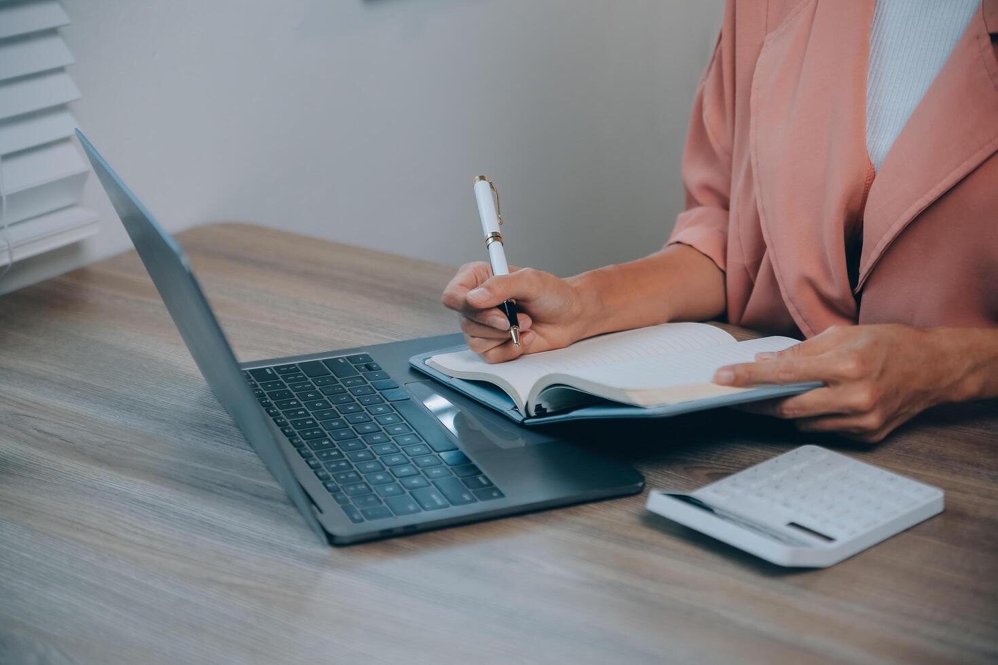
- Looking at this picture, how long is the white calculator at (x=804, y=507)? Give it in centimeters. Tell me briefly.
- The span of the white calculator at (x=804, y=507) along its longest direction is 15.9 centimeters.
